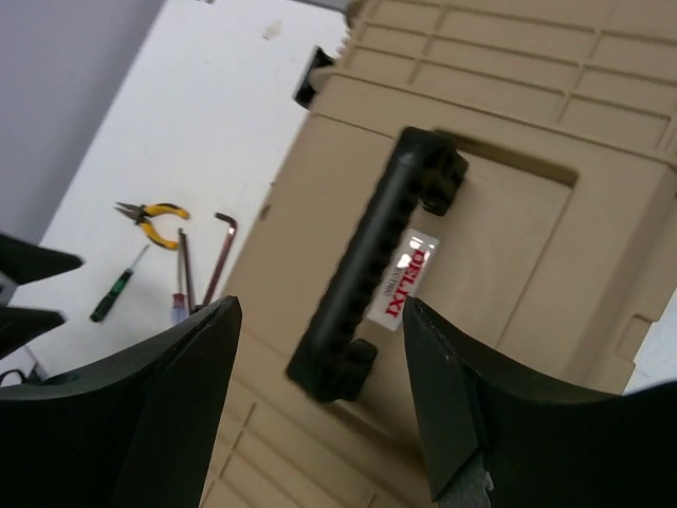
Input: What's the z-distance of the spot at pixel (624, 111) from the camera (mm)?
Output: 209 mm
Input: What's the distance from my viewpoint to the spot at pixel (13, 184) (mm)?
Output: 712 mm
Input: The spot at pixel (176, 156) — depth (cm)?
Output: 63.9 cm
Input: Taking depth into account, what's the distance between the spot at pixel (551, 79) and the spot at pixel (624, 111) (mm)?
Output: 41 mm
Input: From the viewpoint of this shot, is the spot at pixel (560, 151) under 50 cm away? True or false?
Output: true
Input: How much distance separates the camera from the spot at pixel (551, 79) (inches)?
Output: 8.9 in
